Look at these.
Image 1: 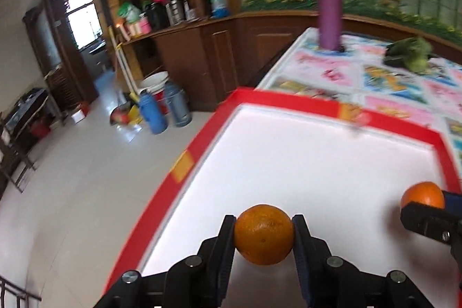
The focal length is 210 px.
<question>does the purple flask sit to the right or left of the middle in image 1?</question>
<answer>Right.</answer>
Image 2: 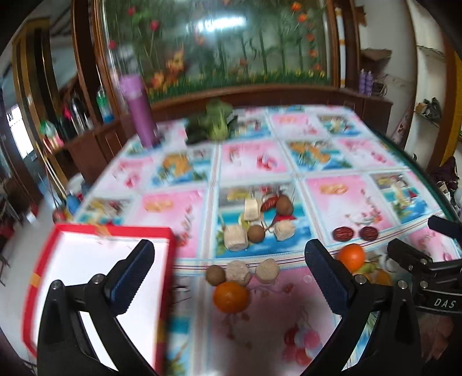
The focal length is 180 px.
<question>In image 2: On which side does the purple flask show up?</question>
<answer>Left.</answer>
